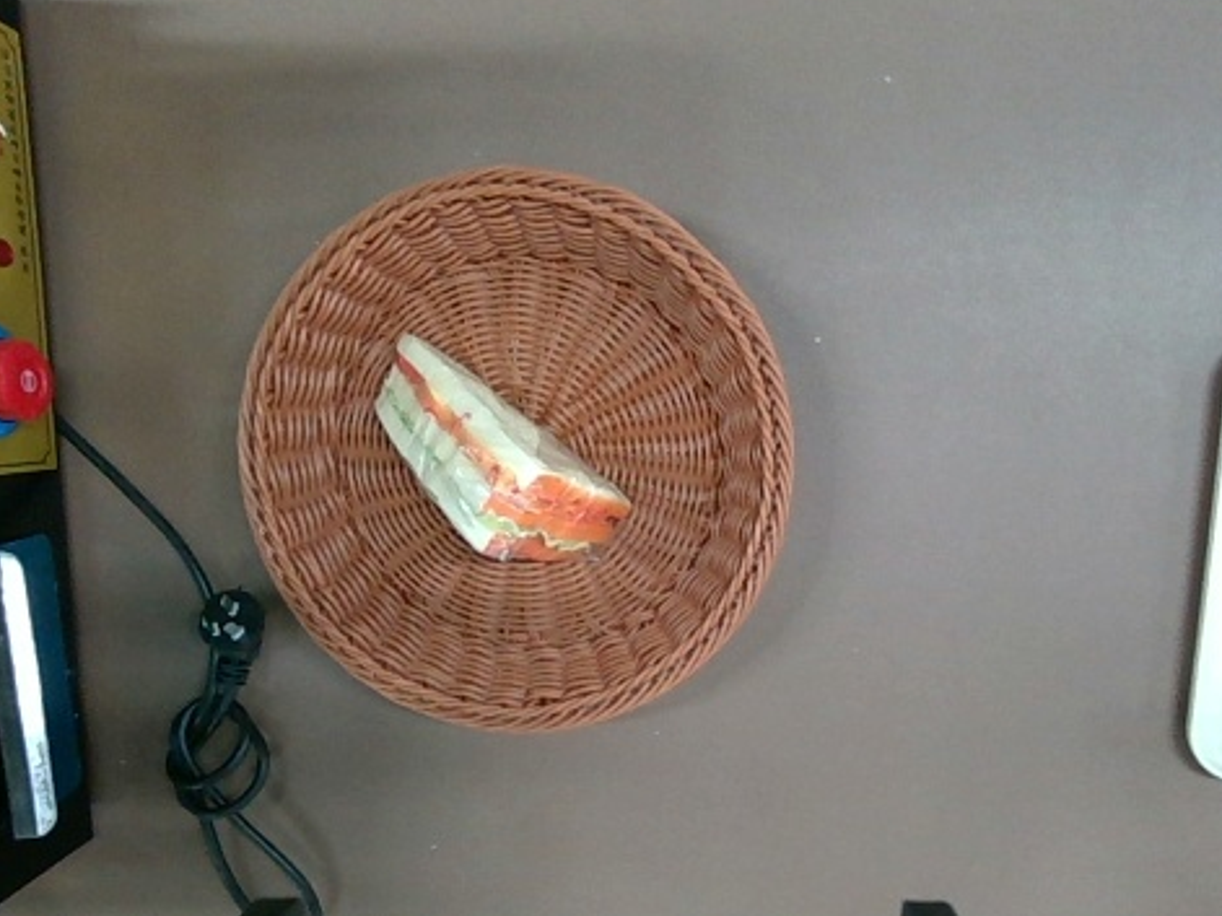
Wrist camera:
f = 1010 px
**What would you say the width of the reddish-brown basket is? In centimeters, please.**
28.9

**From the camera's point of view, is the sandwich or the reddish-brown basket farther away?**
reddish-brown basket

